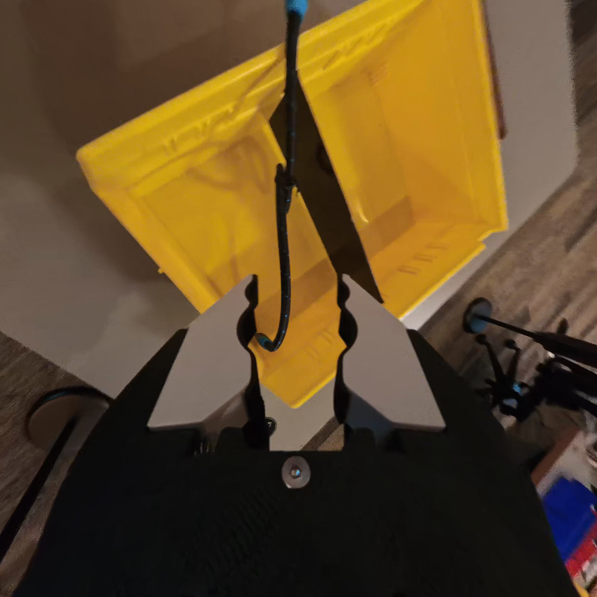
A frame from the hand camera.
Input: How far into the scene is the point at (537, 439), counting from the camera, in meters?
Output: Maybe 1.155 meters.
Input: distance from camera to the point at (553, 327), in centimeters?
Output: Roughly 213.1 centimeters from the viewpoint.
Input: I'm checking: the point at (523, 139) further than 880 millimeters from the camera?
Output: no
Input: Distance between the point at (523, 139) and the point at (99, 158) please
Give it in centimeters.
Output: Around 54.2 centimeters.
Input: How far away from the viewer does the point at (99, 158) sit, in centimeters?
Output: Around 12.6 centimeters.
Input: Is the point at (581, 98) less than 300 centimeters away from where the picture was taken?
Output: yes
